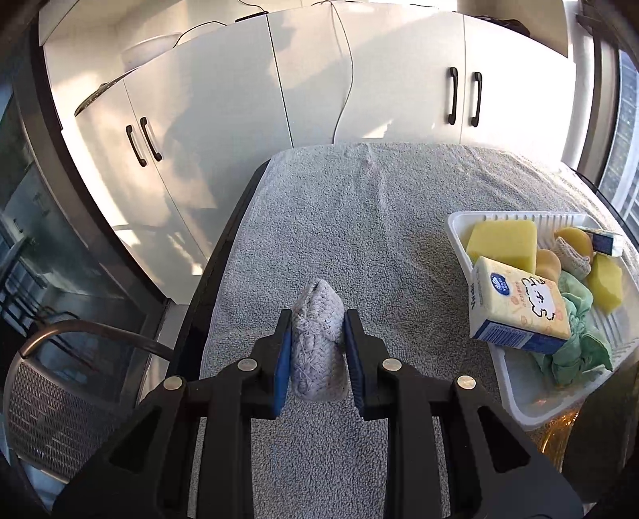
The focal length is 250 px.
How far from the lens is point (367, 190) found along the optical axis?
0.299m

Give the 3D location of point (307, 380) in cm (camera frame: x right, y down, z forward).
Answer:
(-0.5, 5.1, 9.6)

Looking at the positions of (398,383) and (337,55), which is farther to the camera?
(337,55)

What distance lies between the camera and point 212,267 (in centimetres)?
24.8

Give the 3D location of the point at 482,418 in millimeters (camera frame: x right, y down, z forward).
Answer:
(49, 48, 51)

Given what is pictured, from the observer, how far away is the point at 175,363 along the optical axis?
0.176 meters

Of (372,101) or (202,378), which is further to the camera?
(372,101)

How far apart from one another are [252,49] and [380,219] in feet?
1.369

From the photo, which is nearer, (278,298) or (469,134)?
(278,298)

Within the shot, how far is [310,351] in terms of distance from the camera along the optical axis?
9.9cm

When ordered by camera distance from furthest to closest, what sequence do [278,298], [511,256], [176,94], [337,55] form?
[176,94]
[337,55]
[278,298]
[511,256]

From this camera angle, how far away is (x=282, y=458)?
119 mm

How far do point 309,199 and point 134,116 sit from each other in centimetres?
54.6

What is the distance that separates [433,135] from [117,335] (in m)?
0.745

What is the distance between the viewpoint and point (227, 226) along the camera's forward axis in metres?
0.296

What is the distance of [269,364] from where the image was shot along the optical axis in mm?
79

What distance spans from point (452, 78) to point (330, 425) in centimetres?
58.0

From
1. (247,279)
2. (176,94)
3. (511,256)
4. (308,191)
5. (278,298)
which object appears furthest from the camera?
(176,94)

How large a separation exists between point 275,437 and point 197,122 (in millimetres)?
588

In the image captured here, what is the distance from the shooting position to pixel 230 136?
0.481 m

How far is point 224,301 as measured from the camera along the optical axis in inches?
8.28

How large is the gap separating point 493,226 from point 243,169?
53.2cm

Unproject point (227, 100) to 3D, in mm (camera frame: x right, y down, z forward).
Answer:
(-194, -334, 417)
